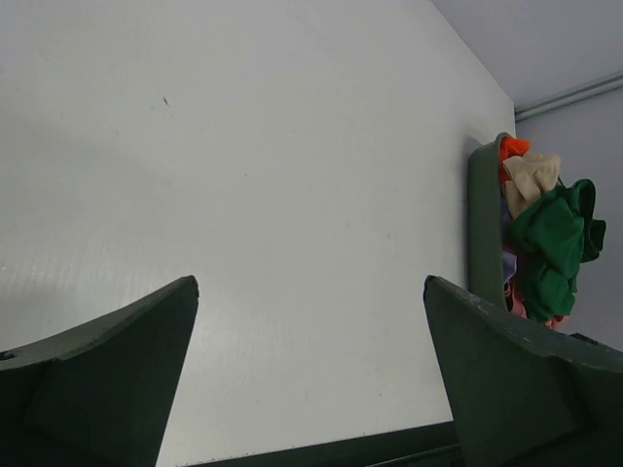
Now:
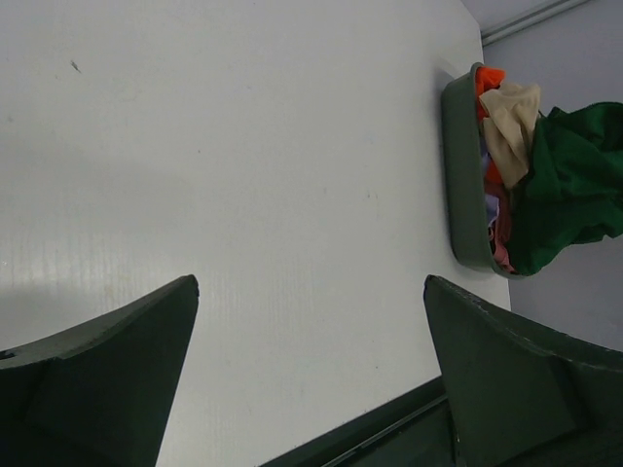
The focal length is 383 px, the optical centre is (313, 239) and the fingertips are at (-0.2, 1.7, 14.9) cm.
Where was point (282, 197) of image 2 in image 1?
[308, 225]
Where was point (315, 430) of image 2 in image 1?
[313, 439]
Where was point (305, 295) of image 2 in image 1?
[316, 313]
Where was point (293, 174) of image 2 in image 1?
[320, 207]
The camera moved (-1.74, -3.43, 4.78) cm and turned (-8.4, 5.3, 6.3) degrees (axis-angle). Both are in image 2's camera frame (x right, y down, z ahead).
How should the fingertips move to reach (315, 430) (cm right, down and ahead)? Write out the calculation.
Match in image 1: (313, 439)
Lens distortion: small
With the camera's turn undone = (313, 439) rotated by (8.4, -5.3, -6.3) degrees = (296, 373)
Disparity in y = 373 − 430 = -57 px
Pixels from centre = 373 − 239 = 134 px
Depth = (focal length × move down − pixels from centre × move ahead) ÷ disparity = (383 × (-3.43) − 134 × 4.78) ÷ (-57) = (-1313.69 − 640.52) ÷ (-57) = -1954.21 ÷ (-57) = 34.3 cm
Right of the camera = (x − centre x) × depth ÷ focal length = (315 − 313) × 34.3 ÷ 383 = 0.2 cm
Down from the camera = (y − centre y) × depth ÷ focal length = (430 − 239) × 34.3 ÷ 383 = 17.1 cm
Offset = (right, down, depth) − fingertips = (0.2, 17.1, 34.3) − (-0.2, 1.7, 14.9) = (0.4, 15.4, 19.4) cm
Would closing now pinch that exact spot? no
